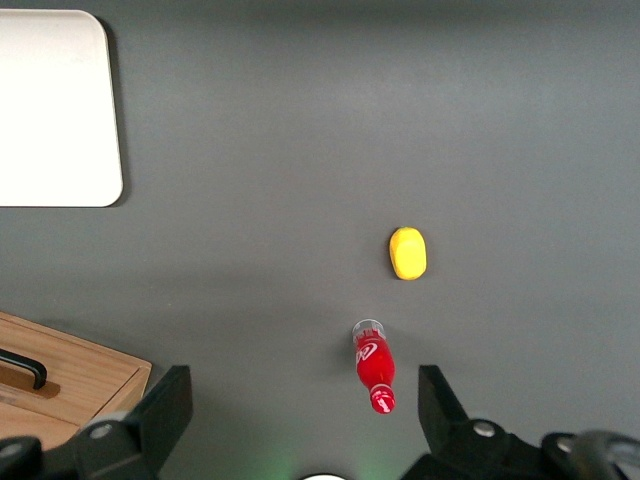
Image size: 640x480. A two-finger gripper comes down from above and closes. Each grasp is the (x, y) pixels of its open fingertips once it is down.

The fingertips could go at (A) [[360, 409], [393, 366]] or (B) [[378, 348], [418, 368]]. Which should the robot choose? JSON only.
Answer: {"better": "A", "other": "misses"}

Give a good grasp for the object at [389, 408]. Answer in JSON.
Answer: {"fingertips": [[351, 387], [407, 378]]}

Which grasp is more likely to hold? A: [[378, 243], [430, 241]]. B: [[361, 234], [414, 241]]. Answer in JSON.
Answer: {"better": "A", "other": "finger_hits_object"}

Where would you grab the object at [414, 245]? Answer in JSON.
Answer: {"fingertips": [[381, 252], [427, 250]]}

